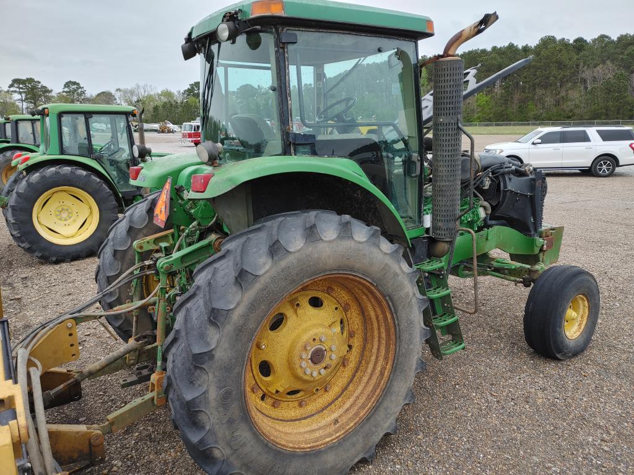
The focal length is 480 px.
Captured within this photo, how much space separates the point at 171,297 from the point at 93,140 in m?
5.97

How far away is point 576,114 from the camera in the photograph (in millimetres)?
43531

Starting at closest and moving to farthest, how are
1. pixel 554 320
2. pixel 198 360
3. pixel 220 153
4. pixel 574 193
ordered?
pixel 198 360, pixel 220 153, pixel 554 320, pixel 574 193

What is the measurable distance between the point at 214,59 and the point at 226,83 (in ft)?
0.55

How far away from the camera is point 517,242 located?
4.08 metres

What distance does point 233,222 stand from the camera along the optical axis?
2434 mm

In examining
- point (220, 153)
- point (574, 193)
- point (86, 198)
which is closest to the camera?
point (220, 153)

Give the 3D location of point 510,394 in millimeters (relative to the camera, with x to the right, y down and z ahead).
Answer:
(1262, 1027, 3109)

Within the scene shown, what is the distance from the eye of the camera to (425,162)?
3.45m

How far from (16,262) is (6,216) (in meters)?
0.71

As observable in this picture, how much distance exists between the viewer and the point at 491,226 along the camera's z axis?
399cm

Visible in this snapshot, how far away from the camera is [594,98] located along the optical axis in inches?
1652

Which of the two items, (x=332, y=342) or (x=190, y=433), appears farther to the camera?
(x=332, y=342)

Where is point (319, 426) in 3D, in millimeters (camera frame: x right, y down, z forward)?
(11, 958, 2414)

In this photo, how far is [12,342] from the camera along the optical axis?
12.6ft

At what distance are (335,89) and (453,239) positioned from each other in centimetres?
128

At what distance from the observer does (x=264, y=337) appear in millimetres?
2330

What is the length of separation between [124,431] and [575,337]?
3198 mm

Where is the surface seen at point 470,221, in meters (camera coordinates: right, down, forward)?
(1.24, -0.13, 3.84)

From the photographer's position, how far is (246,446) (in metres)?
2.06

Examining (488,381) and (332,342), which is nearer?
(332,342)

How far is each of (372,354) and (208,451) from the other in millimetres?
1007

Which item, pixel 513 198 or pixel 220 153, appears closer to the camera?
pixel 220 153
